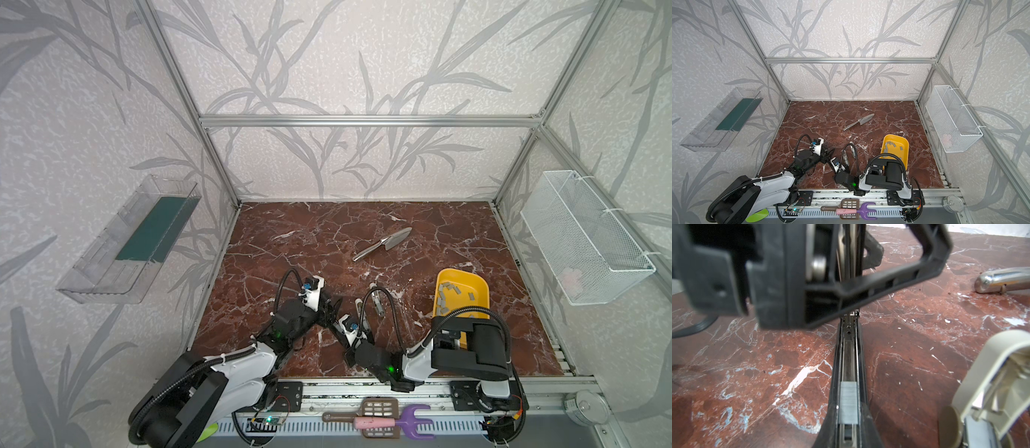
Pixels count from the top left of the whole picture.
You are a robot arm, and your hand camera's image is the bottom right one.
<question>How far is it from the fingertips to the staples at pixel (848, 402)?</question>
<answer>approx. 0.8 in</answer>
